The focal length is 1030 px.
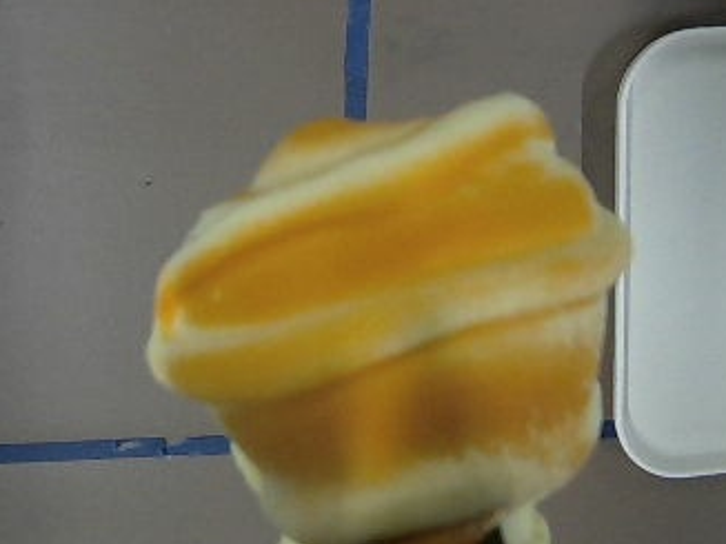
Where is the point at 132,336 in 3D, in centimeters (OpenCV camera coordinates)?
(-10.6, 2.9, 47.7)

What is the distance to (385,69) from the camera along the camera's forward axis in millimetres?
450

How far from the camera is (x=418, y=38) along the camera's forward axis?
44.7cm

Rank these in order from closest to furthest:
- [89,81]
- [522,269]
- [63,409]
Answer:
1. [522,269]
2. [89,81]
3. [63,409]

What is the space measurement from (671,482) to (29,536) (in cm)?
31.8

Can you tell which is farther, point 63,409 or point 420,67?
point 63,409

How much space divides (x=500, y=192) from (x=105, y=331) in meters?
0.365

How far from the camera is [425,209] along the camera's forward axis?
136 mm

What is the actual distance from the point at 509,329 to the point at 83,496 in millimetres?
409

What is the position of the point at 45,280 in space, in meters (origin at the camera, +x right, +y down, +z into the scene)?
(-0.143, 0.004, 0.463)

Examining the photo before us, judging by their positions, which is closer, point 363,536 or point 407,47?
point 363,536

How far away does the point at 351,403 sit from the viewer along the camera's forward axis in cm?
13.2

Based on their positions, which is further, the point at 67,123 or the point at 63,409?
the point at 63,409

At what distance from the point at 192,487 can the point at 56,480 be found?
0.209ft

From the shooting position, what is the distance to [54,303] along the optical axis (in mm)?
467

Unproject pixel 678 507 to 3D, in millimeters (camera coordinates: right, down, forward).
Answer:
(161, 119, 542)

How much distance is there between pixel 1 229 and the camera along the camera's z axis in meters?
0.453

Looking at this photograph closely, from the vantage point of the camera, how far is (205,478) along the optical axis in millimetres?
505

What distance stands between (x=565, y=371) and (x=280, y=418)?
38 millimetres

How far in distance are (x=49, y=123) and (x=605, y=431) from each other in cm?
30.4

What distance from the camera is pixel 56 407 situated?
484 millimetres

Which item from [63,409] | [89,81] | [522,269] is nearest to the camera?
[522,269]

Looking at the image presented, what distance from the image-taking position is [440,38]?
449 millimetres
